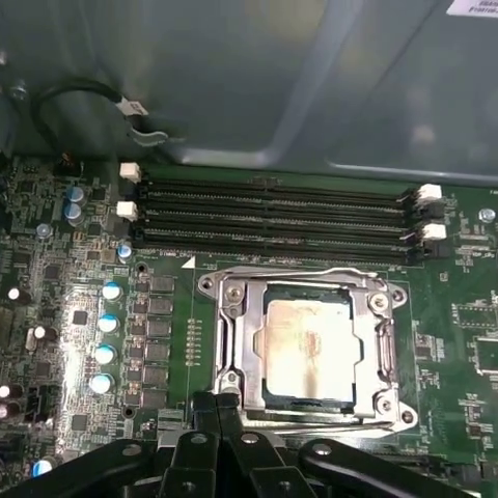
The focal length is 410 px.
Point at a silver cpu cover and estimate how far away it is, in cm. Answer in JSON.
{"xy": [307, 355], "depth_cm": 18.5}
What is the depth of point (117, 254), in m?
0.202
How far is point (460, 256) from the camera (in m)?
0.209
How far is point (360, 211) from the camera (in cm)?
21.1
